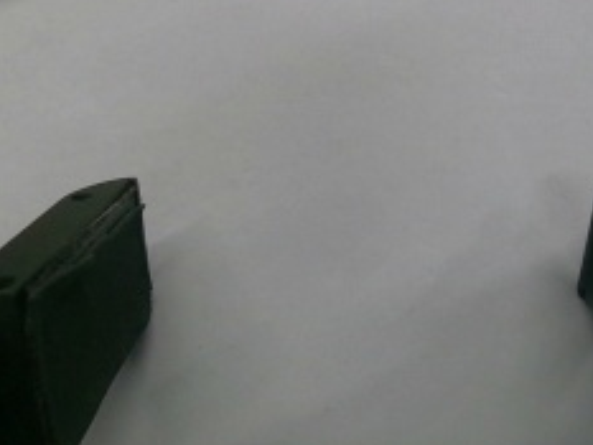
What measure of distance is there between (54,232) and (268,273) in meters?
0.04

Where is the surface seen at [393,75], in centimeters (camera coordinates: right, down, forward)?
(2.2, -3.4, 12.4)

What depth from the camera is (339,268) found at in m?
0.10

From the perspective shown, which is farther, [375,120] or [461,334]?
[375,120]

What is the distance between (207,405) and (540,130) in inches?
3.45

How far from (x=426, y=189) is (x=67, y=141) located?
0.08 meters

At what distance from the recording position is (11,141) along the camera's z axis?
12.1 centimetres

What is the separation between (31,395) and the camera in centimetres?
6.3

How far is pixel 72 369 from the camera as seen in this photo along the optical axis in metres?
0.07

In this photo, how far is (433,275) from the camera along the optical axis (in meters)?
0.10

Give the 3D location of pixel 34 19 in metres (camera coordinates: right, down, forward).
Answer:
(-0.063, -0.049, 0.136)

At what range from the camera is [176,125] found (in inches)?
4.76

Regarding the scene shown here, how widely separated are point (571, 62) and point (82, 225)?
0.363ft

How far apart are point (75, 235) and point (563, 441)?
0.273 feet

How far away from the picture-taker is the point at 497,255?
0.10 metres

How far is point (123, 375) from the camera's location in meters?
0.10

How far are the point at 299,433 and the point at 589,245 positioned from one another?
5.7 cm

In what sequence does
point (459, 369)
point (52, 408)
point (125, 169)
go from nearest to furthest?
point (52, 408) < point (459, 369) < point (125, 169)

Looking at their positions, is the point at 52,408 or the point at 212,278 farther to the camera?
the point at 212,278

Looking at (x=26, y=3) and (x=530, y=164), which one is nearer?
(x=530, y=164)

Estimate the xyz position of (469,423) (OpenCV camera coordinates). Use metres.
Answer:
(0.030, 0.034, 0.092)

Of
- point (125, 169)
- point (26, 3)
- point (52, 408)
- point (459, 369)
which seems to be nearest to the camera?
point (52, 408)

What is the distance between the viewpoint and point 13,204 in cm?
11.5
